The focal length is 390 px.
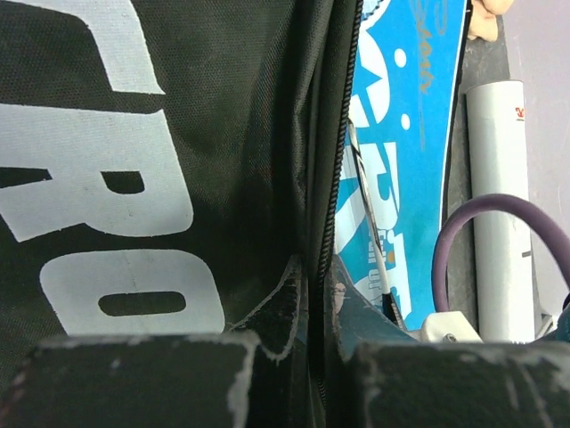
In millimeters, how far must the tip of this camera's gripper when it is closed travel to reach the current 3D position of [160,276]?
104

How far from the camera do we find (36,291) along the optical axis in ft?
0.648

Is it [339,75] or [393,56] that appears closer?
[339,75]

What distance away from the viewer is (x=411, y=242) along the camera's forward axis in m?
0.377

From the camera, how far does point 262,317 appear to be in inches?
3.42

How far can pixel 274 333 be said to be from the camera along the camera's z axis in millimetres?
77

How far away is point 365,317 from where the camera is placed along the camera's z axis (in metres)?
0.084

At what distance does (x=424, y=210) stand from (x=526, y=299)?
19.2 centimetres

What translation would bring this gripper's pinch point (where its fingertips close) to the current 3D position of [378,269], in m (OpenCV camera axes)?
(0.071, 0.031, 0.193)

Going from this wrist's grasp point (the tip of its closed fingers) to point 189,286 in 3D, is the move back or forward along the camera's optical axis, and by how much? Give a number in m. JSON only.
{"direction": "forward", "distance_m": 0.070}

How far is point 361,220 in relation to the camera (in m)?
0.329

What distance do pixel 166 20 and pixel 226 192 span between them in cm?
8.3

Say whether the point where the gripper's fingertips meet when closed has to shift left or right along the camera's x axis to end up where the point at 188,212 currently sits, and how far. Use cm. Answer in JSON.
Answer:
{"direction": "left", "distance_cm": 6.3}

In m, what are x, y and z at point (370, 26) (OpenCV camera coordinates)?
(0.077, -0.168, 0.338)

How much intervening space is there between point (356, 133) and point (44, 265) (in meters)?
0.237

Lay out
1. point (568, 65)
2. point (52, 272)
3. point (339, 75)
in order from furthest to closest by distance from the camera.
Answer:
point (568, 65), point (52, 272), point (339, 75)

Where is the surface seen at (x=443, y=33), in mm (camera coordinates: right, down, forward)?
(171, -194, 396)

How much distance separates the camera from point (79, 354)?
35 millimetres

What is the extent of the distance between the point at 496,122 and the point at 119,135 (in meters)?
0.403

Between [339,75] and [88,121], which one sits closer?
[339,75]

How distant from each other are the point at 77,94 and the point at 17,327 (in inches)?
4.50

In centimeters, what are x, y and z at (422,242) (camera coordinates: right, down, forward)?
(14.4, 2.9, 39.0)

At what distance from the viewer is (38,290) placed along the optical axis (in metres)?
0.198

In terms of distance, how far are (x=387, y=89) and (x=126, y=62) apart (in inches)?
9.72

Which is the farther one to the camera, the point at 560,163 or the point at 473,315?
the point at 560,163

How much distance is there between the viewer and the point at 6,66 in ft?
0.568

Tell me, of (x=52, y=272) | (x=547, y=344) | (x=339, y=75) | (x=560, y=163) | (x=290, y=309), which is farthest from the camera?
(x=560, y=163)
